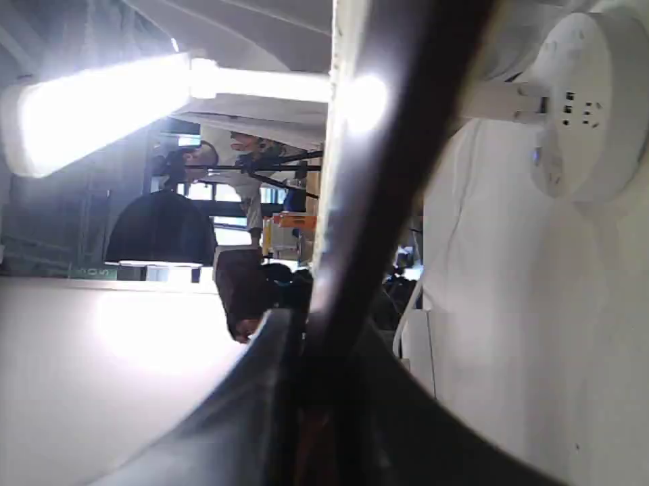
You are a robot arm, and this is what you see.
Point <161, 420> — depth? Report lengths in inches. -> approx. 165.4 inches
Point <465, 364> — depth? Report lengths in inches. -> approx. 31.0 inches
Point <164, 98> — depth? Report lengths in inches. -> approx. 16.1 inches
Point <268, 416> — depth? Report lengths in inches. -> approx. 3.1 inches
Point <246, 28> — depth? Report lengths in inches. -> approx. 63.1 inches
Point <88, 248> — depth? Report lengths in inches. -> approx. 213.4 inches
